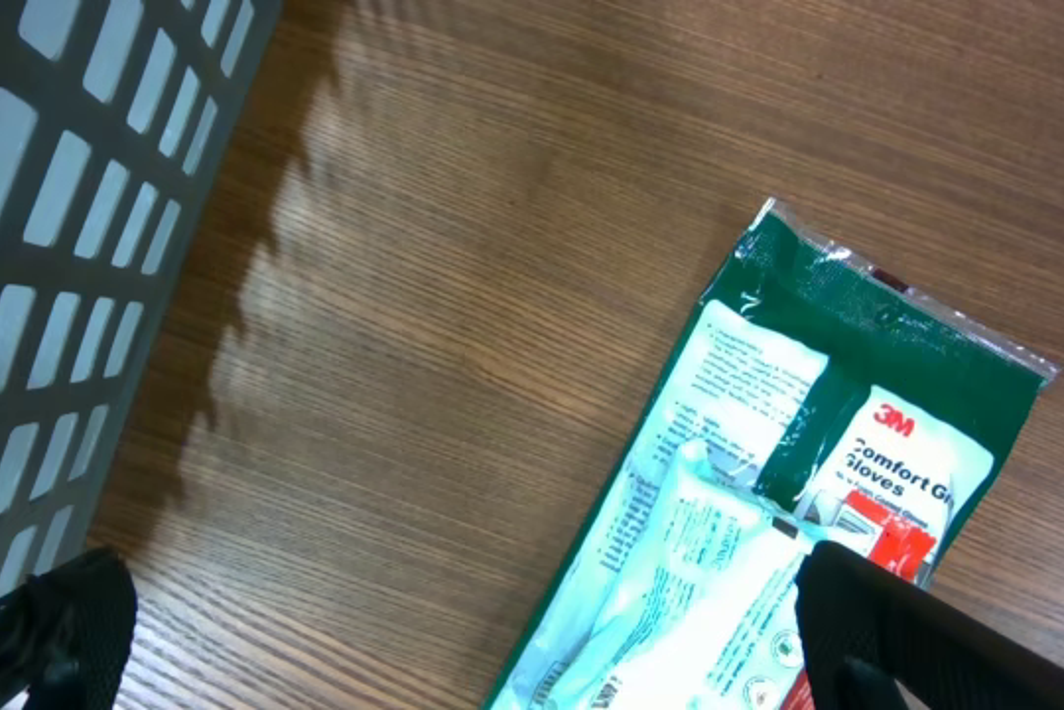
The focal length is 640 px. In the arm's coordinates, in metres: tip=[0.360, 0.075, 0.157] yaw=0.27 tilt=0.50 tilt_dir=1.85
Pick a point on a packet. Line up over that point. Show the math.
Packet: pixel (852, 397)
Spot straight below the gripper: (465, 454)
Error right in the picture ~ 0.153 m
Error up in the picture ~ 0.025 m
Picture right, in the arm's axes = (cos(yaw), sin(yaw)) = (cos(0.27), sin(0.27)) = (0.964, 0.267)
Picture up, in the arm's axes = (-sin(yaw), cos(yaw)) = (-0.267, 0.964)
Move = error right * picture right + error up * picture up = 0.153 * (0.964, 0.267) + 0.025 * (-0.267, 0.964) = (0.141, 0.065) m
New position = tip + move = (0.360, 0.075) + (0.141, 0.065) = (0.501, 0.140) m
Length of the move = sqrt(0.141**2 + 0.065**2) = 0.155 m
Already lined up (within 0.02 m)? 0.155 >= 0.02, so no
